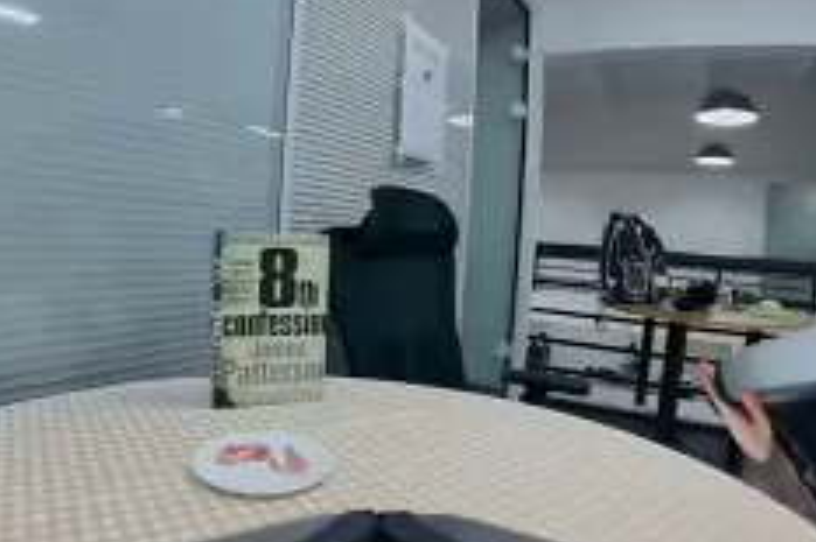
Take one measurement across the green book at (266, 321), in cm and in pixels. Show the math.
Actual size ~ 15.9 cm
Opposite edges: (218, 321), (327, 321)
Size in the image = 327 - 218 = 109 px
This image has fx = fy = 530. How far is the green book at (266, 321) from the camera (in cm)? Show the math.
Depth = focal length * actual size / size in the image = 530 * 15.9 / 109 = 77.3 cm
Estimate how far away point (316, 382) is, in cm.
79.0
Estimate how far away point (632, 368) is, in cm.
326.3
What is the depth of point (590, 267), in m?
3.440
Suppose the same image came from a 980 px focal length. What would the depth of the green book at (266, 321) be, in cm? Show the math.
Depth = focal length * actual size / size in the image = 980 * 15.9 / 109 = 143.0 cm
